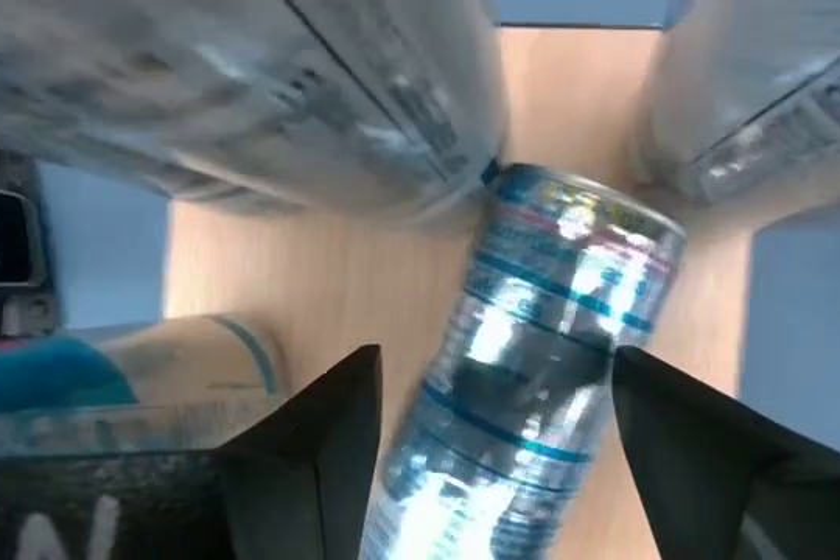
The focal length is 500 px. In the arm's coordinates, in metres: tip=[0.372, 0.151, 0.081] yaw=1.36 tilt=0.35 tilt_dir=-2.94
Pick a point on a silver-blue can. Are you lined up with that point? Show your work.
Silver-blue can: pixel (553, 350)
Going straight down, the gripper lands at: (506, 365)
Offset right in the picture ≈ 0.009 m
Offset up in the picture ≈ 0.004 m
Picture right, in the arm's axes = (cos(yaw), sin(yaw)) = (cos(1.36), sin(1.36)) = (0.209, 0.978)
Picture up, in the arm's axes = (-sin(yaw), cos(yaw)) = (-0.978, 0.209)
Move = offset right × picture right + offset up × picture up = 0.009 × (0.209, 0.978) + 0.004 × (-0.978, 0.209) = (-0.002, 0.010) m
Goal = tip + move = (0.372, 0.151) + (-0.002, 0.010) = (0.370, 0.161) m
Distance to move = √((-0.002)² + 0.010²) = 0.010 m
Lined up (within 0.02 m)? 0.010 < 0.02, so yes
